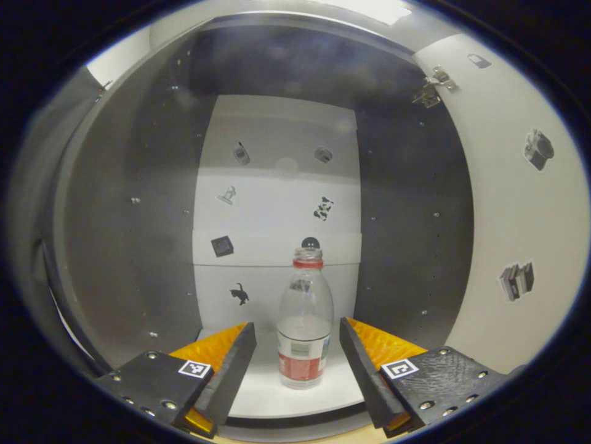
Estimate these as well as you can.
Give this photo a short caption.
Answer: Clear plastic bottle between gripper jaws
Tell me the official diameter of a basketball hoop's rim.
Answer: A regulation basketball rim is 18 inches (about 46 cm) in diameter.
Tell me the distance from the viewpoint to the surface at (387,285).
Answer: Around 327 mm.
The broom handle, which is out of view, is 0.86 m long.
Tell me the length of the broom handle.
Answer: The broom handle is 0.86 m long.
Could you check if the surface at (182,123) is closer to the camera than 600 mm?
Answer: Yep.
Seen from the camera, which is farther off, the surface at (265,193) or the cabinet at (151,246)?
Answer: The surface at (265,193).
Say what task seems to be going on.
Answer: Picking up or placing a bottle
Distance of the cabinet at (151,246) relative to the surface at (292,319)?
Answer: Around 187 mm.
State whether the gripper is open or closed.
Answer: Open
